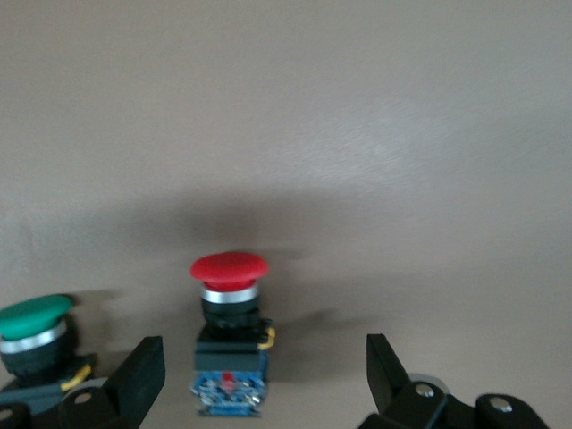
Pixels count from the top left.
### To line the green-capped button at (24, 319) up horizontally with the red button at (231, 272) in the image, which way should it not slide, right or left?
left

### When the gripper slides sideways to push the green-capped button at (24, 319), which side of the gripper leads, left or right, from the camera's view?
left

